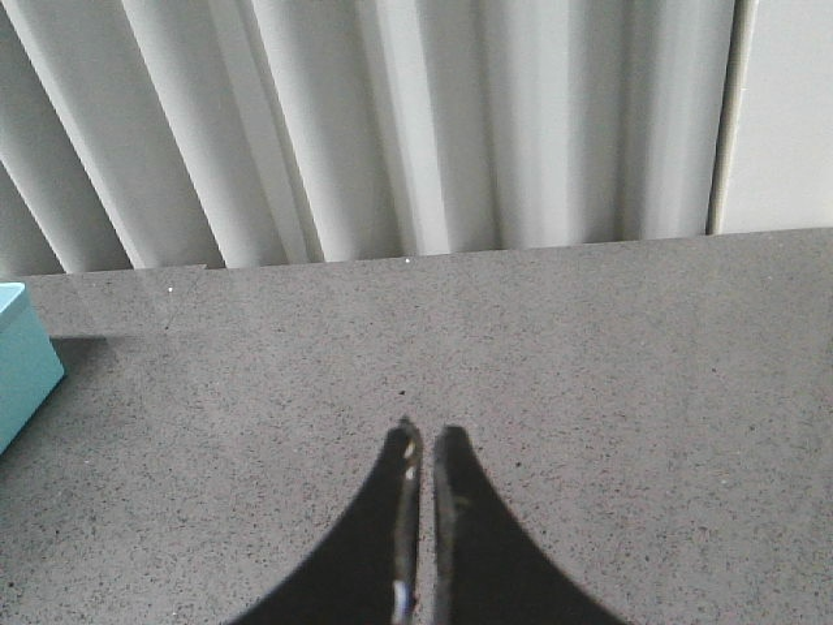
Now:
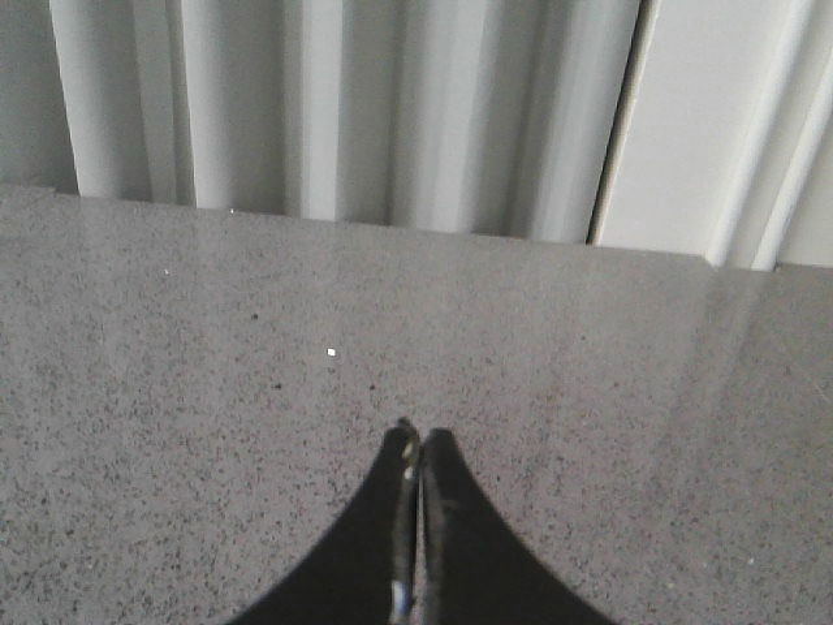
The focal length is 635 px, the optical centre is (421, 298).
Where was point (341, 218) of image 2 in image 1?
[454, 251]
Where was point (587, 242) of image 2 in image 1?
[707, 233]
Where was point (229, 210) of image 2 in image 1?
[353, 260]
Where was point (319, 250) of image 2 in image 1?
[442, 297]
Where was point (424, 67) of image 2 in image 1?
[513, 100]
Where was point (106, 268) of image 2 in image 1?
[269, 356]
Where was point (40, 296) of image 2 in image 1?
[227, 398]
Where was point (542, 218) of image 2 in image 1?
[655, 217]
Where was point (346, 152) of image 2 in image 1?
[451, 194]
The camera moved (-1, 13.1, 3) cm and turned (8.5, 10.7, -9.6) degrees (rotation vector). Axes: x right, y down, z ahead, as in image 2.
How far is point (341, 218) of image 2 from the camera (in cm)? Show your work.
Match in image 1: (454, 251)
Lens distortion: small
Corrected for the turn = (454, 251) rotated by (-8.5, -10.7, 9.6) degrees = (335, 341)
Disparity in y = 341 - 218 = 123 px
Pixels from centre = 341 - 298 = 43 px
Depth = (focal length * move down - pixels from centre * move ahead) / disparity = (635 * 13.1 - 43 * 3) / 123 = (8318.5 - 129) / 123 = 8189.5 / 123 = 66.6 cm
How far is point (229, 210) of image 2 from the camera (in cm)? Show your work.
Match in image 1: (353, 260)
Lens distortion: small
Corrected for the turn = (353, 260) rotated by (-8.5, -10.7, 9.6) degrees = (229, 333)
Disparity in y = 333 - 210 = 123 px
Pixels from centre = 333 - 298 = 35 px
Depth = (focal length * move down - pixels from centre * move ahead) / disparity = (635 * 13.1 - 35 * 3) / 123 = (8318.5 - 105) / 123 = 8213.5 / 123 = 66.8 cm
